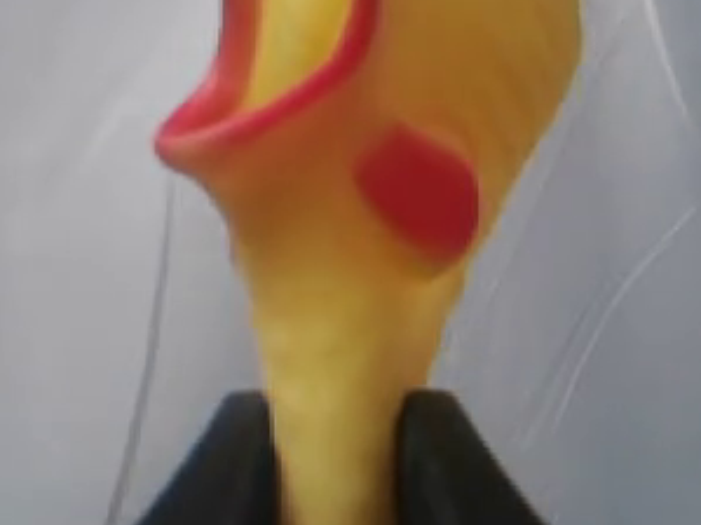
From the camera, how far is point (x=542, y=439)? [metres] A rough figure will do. 0.56 metres
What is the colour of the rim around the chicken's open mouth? Pinkish red
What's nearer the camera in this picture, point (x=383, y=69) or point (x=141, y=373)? Point (x=383, y=69)
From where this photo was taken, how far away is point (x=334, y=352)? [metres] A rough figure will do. 0.11 metres
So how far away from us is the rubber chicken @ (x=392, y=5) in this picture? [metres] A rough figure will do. 0.11 metres
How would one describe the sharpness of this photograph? The photograph is soft and somewhat blurry, with little fine detail visible.
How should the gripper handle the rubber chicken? It should hold the neck with a gentle yet secure grip, as the toy appears soft and may deform when squeezed.
